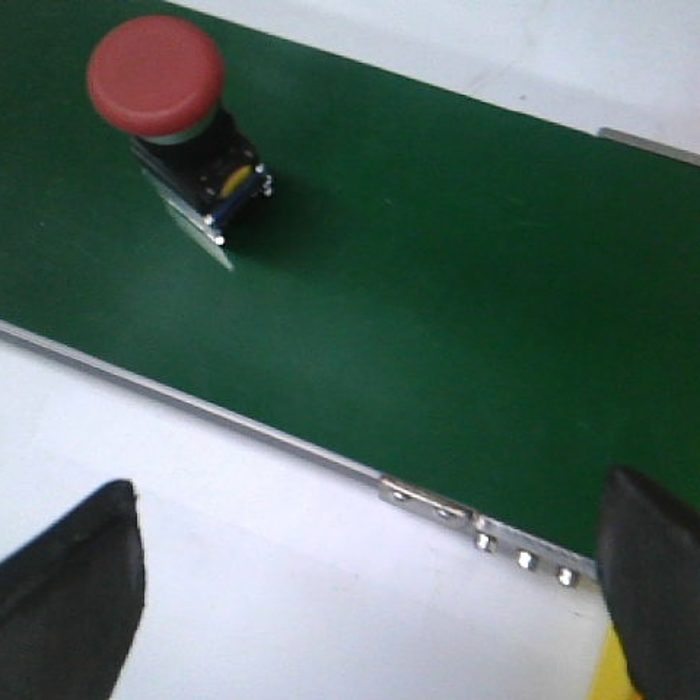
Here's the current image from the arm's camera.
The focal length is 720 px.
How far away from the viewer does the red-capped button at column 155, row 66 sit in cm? ~18.7 centimetres
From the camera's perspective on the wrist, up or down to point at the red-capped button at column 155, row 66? Up
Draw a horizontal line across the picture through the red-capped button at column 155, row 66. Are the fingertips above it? No
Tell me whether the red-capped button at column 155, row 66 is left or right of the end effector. Left
